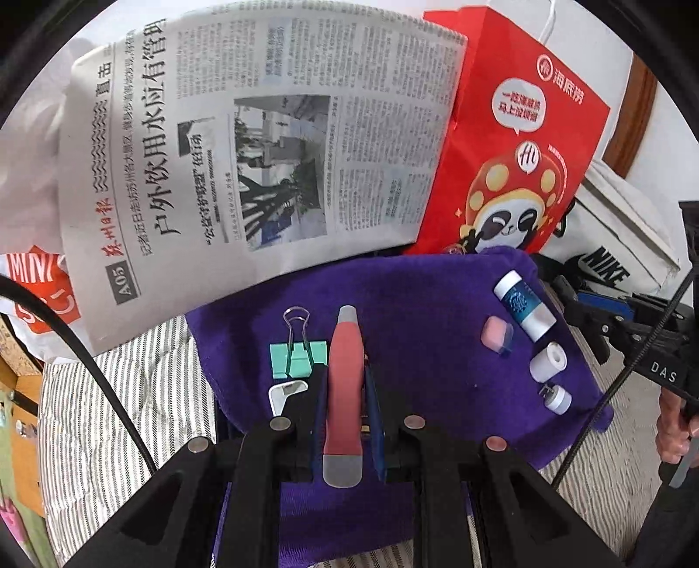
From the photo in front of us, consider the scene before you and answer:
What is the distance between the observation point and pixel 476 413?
0.611 ft

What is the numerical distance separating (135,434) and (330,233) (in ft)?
0.727

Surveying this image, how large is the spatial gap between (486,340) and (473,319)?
0.030 metres

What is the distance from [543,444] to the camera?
0.544 feet

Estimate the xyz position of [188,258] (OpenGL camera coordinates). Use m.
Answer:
(-0.088, 0.026, -0.132)

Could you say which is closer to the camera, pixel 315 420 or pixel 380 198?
pixel 315 420

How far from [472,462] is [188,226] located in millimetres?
173

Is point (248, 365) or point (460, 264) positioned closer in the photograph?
point (248, 365)

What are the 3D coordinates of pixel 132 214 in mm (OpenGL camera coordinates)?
(-112, 47, -103)

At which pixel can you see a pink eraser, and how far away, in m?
(496, 334), 0.216 m

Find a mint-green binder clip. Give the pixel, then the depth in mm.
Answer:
(299, 356), 185 mm

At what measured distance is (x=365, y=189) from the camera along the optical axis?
0.188 metres

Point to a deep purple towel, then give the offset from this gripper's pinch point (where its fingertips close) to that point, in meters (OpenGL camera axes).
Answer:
(437, 306), offset (0.088, 0.032, -0.116)

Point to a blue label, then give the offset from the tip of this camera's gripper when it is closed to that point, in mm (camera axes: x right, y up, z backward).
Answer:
[522,306], offset (181, 32, -101)

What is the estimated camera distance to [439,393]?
19.5 cm

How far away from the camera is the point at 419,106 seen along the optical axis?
0.479ft

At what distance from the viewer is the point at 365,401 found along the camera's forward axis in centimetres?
11.4

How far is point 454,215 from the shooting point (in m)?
0.227

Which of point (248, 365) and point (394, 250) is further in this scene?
point (394, 250)

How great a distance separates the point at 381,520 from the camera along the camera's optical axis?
13.4 centimetres

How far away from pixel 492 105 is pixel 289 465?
0.833ft
